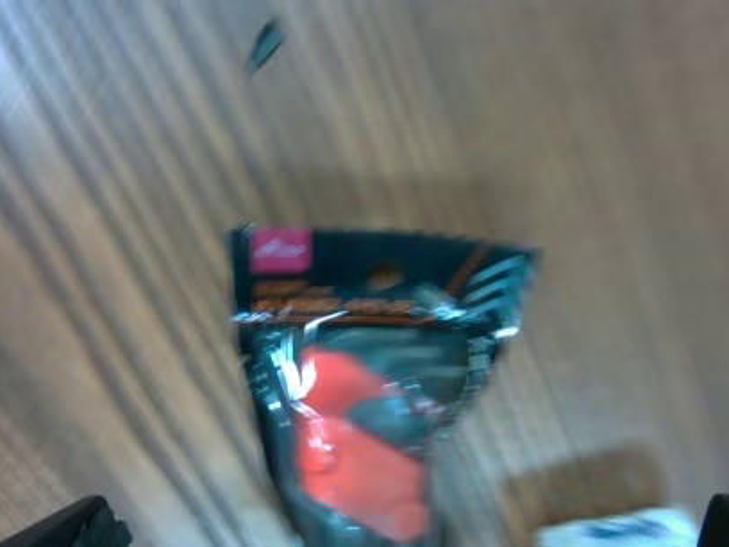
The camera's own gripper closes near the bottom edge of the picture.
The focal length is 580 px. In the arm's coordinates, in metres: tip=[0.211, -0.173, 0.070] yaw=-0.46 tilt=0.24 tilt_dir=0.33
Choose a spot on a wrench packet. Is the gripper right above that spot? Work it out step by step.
Wrench packet: pixel (379, 313)
Where the gripper would land: (365, 380)
Error right in the image ~ 0.005 m
Error up in the image ~ 0.018 m
Image right, in the arm's axes = (cos(yaw), sin(yaw)) = (cos(-0.46), sin(-0.46)) = (0.896, -0.444)
Image up, in the arm's axes = (-sin(yaw), cos(yaw)) = (0.444, 0.896)
Move = error right * image right + error up * image up = 0.005 * (0.896, -0.444) + 0.018 * (0.444, 0.896) = (0.012, 0.014) m
Goal = tip + move = (0.211, -0.173) + (0.012, 0.014) = (0.223, -0.159) m
Length of the move = sqrt(0.012**2 + 0.014**2) = 0.018 m
Lined up (within 0.02 m)? 0.018 < 0.02, so yes
